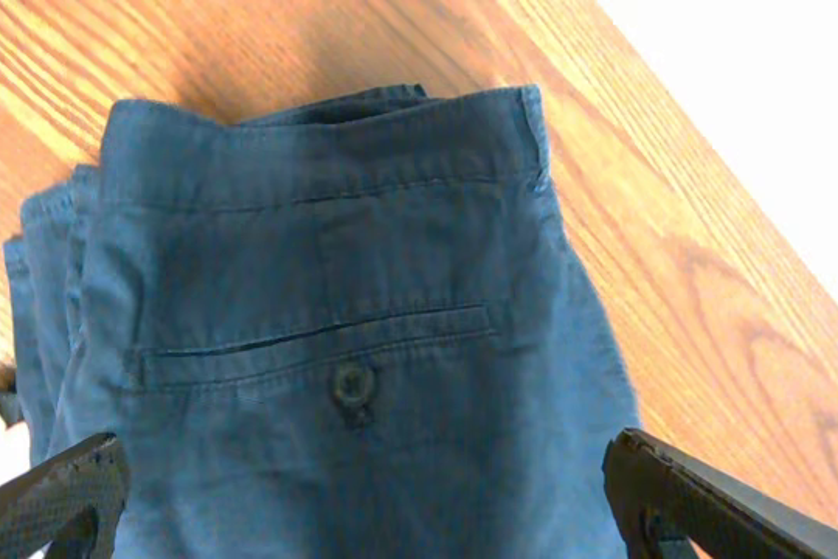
need to line the fingers up with the navy shorts near (308, 309), which way, left or right?
1. right
2. left

2.

How far in front of the tool tip does the navy shorts near (308, 309) sit along the gripper's pointing direction, ignoring sideways offset?
1. 17cm
2. 10cm
3. 3cm
4. 6cm

2.

